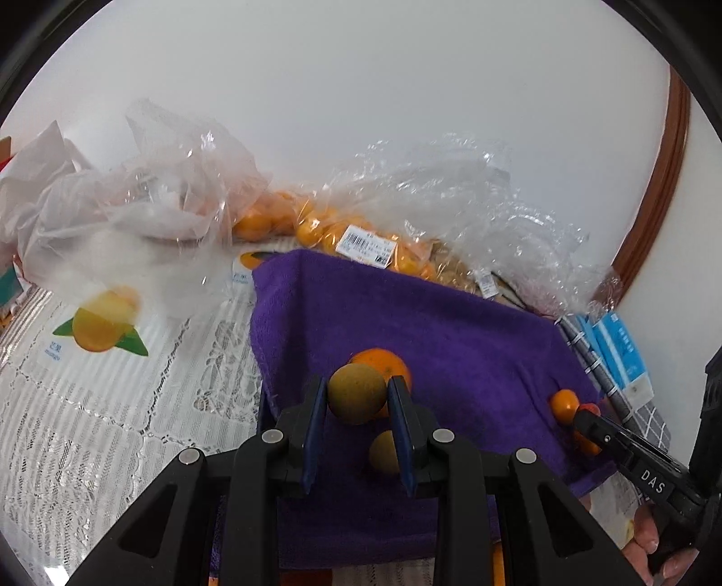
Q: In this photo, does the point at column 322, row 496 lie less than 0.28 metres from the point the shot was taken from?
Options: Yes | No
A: Yes
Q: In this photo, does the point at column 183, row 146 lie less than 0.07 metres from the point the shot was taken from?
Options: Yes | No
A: No
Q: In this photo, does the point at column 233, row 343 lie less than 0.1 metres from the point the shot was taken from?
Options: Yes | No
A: No
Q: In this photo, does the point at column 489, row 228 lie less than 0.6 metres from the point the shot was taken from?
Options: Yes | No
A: Yes
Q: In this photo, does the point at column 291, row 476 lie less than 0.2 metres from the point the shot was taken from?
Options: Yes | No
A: Yes
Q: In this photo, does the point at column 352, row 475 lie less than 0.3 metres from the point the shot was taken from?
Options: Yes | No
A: Yes
